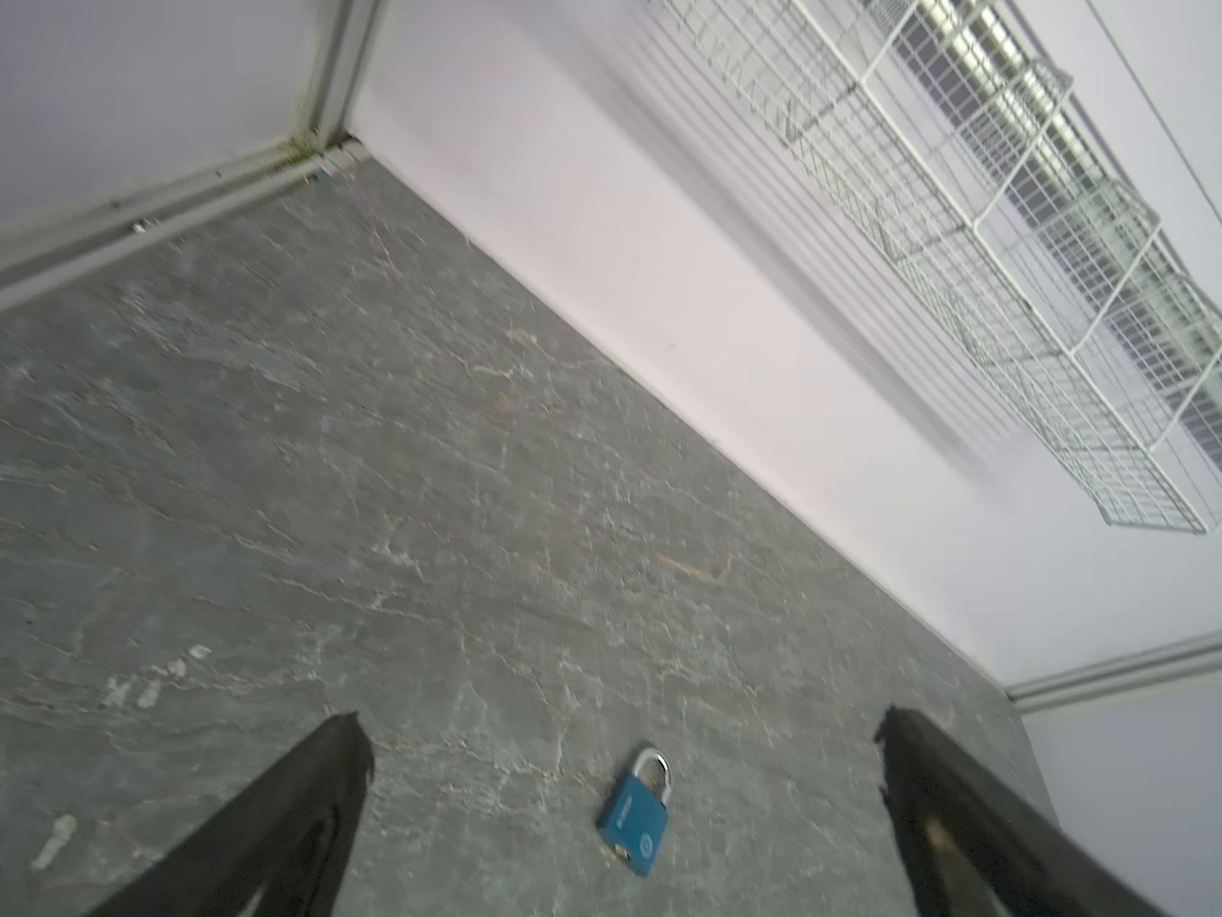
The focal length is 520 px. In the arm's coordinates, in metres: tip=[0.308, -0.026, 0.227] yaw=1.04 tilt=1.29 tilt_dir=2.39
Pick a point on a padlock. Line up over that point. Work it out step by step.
Padlock: pixel (636, 813)
Going straight down, the gripper lands at: (295, 876)
Offset right in the image ≈ 0.174 m
Offset up in the image ≈ 0.036 m
Image right, in the arm's axes = (cos(yaw), sin(yaw)) = (cos(1.04), sin(1.04)) = (0.506, 0.862)
Image up, in the arm's axes = (-sin(yaw), cos(yaw)) = (-0.862, 0.506)
Move = offset right · image right + offset up · image up = 0.174 · (0.506, 0.862) + 0.036 · (-0.862, 0.506) = (0.057, 0.168) m
Target = tip + move = (0.308, -0.026) + (0.057, 0.168) = (0.365, 0.142) m
Distance to move = √(0.057² + 0.168²) = 0.177 m
Already lined up (within 0.02 m)? 0.177 ≥ 0.02, so no
